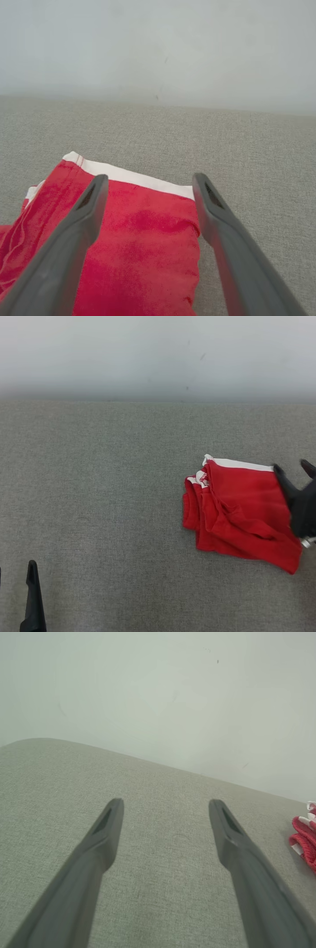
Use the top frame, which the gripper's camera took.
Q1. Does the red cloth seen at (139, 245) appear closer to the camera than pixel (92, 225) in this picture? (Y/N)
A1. N

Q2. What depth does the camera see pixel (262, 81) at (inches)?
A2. Around 17.7 inches.

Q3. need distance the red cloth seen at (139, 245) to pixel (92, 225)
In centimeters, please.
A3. Roughly 8.6 centimeters.

